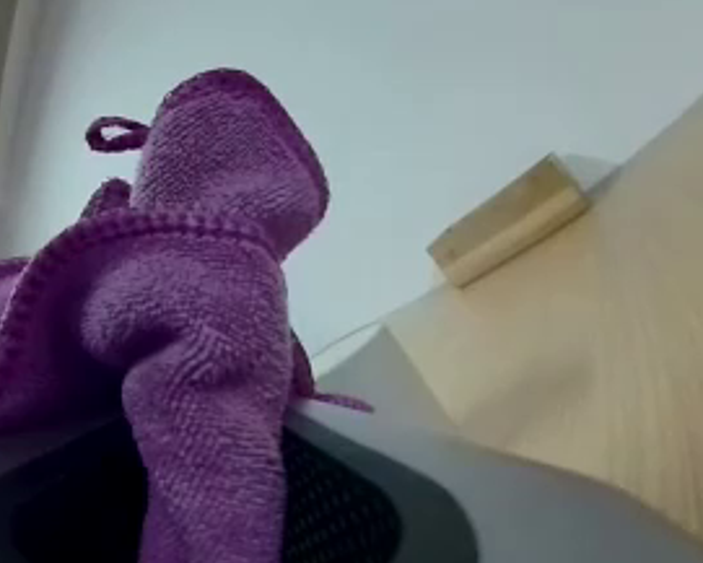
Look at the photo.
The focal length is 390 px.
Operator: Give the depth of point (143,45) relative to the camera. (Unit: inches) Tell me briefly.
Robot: The depth is 34.8 inches.
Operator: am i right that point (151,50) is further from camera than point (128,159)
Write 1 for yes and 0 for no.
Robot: 0
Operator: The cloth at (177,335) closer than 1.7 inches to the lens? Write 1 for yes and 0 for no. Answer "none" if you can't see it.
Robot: 0
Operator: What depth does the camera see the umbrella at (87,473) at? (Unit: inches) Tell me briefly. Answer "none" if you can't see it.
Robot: none
